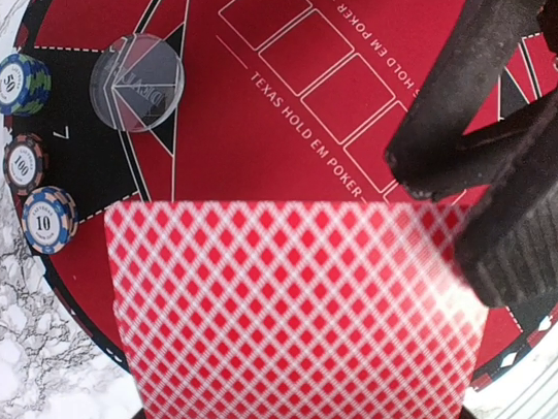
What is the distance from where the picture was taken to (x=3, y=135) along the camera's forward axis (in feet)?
0.650

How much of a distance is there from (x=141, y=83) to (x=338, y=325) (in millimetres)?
187

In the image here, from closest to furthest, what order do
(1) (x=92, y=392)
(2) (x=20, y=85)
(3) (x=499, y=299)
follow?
(3) (x=499, y=299), (2) (x=20, y=85), (1) (x=92, y=392)

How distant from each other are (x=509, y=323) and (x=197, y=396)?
24.8cm

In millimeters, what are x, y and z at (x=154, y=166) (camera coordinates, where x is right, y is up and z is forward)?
(-75, 26, 200)

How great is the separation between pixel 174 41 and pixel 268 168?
97 mm

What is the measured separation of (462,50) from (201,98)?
163 mm

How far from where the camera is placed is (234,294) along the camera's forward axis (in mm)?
53

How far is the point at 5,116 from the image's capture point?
195 mm

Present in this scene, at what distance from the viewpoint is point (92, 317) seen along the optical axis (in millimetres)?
217

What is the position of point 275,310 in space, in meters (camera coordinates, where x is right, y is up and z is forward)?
(-0.001, -0.016, 0.053)

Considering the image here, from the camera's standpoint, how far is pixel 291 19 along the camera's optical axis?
0.185 m

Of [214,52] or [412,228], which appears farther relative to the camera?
[214,52]

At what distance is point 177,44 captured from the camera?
7.43 inches

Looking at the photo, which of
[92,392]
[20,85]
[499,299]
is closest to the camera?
[499,299]

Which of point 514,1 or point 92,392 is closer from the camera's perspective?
point 514,1

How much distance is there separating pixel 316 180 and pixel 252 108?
0.055m

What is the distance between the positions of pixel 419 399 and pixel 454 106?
0.189 feet

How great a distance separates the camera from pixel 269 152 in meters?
0.198

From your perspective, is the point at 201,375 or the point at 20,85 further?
the point at 20,85

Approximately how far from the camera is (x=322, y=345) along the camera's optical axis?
5.4 cm

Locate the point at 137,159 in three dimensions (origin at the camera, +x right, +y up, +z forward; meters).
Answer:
(-0.086, 0.030, 0.200)

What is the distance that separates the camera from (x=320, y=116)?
0.637 ft
